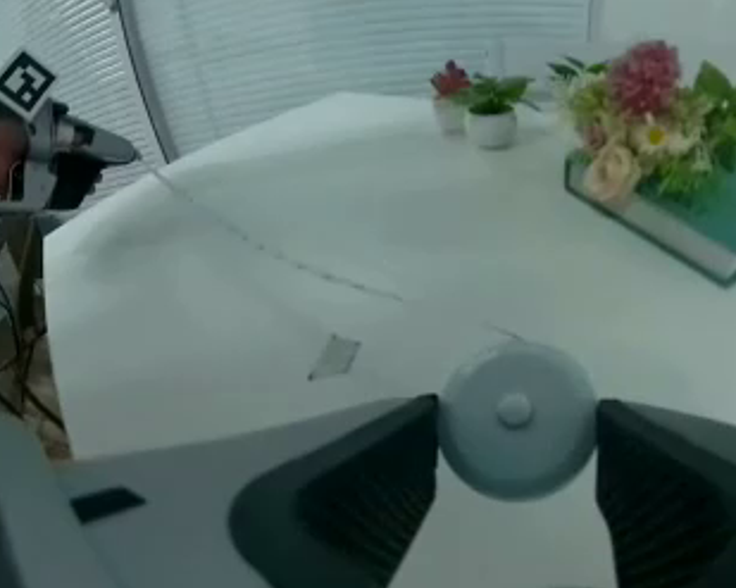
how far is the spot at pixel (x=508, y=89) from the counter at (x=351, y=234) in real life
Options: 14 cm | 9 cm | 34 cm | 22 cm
22 cm
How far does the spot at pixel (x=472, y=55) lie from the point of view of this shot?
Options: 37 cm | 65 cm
65 cm
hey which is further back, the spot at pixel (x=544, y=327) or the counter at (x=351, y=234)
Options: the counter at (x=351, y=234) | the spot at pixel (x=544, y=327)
the counter at (x=351, y=234)
